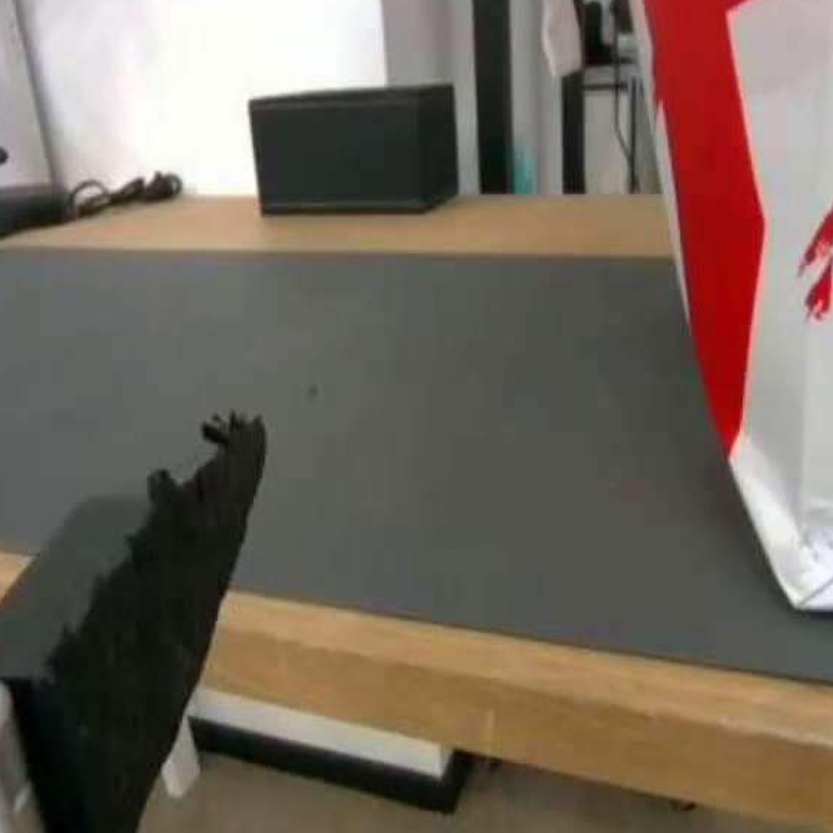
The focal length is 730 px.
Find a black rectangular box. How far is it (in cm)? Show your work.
Pixel: (377, 148)
Endpoints: (255, 158), (455, 146)
Size in the image = √((455 − 255)² + (158 − 146)²) = 200 px
Real size ≈ 22.4 cm
Distance = focal length × real size ÷ size in the image = 730 × 22.4 ÷ 200 = 81.8 cm
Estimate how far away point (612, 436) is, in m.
0.37
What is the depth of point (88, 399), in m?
0.41
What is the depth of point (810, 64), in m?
0.20
